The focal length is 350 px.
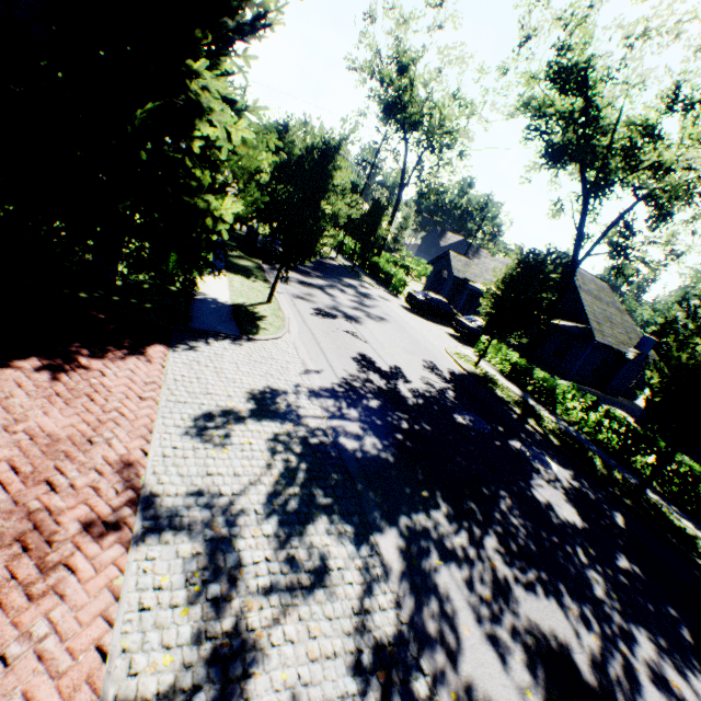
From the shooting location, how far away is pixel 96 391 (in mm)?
5668

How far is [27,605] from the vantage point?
309cm

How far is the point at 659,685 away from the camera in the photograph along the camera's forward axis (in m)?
5.09

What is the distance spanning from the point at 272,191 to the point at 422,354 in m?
9.27

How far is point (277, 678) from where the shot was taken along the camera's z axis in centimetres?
333

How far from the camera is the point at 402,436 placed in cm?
855

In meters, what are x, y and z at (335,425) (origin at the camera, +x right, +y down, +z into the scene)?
(-0.33, 1.66, 7.77)

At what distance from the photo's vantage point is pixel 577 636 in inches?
207

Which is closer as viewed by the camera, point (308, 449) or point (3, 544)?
point (3, 544)

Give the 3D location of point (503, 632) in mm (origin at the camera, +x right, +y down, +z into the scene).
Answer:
(2100, 3876, 4816)

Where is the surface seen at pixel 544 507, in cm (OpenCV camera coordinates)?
(460, 372, 830)

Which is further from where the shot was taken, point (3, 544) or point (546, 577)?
point (546, 577)

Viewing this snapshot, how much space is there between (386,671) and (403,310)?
21.5 metres

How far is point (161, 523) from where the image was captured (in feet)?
14.0

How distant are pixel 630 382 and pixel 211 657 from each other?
35757mm

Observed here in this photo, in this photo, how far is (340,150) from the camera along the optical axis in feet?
36.3

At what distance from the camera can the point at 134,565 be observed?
375 centimetres

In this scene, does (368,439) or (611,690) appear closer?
(611,690)

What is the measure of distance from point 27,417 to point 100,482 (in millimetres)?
1399

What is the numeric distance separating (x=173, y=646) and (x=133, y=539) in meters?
1.24

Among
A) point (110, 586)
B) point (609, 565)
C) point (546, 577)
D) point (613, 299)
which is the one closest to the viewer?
point (110, 586)

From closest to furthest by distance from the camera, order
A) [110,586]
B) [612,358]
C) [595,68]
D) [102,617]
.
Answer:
[102,617]
[110,586]
[595,68]
[612,358]

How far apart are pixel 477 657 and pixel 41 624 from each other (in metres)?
4.67
